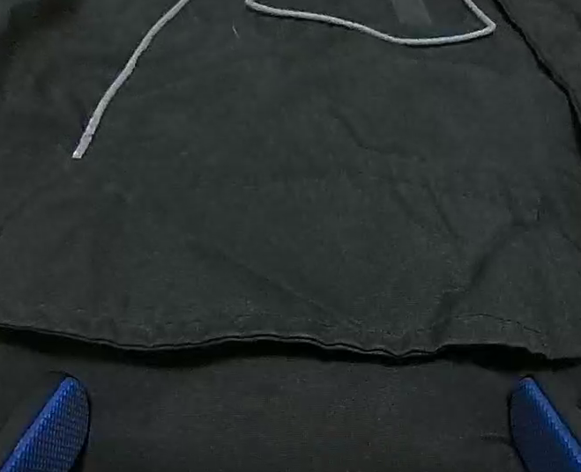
In three-dimensional space, how far apart are the spot at (167,291) and the spot at (281,166)? In centimetres, please. -> 4.8 centimetres
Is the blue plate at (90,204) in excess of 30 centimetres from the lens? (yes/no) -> No blue plate in this image
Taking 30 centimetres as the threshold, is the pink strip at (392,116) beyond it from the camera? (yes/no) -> No pink strip in view
From this vantage point, how far off is the large black hooded jacket at (227,151)? In centimetres, please. -> 14.9 centimetres
Where along the depth axis is the spot at (507,196), counting from the camera? In centimetres, please. -> 14.0 centimetres
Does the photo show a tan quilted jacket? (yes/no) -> No
